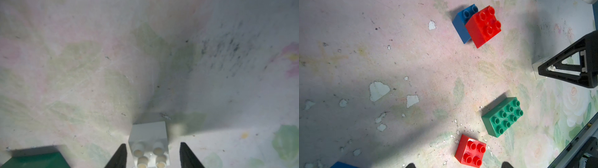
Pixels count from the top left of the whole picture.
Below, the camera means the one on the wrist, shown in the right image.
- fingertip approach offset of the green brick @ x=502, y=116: 7.2 cm.
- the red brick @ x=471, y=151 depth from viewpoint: 14.7 cm.
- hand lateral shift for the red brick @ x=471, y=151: Right 1.6 cm.
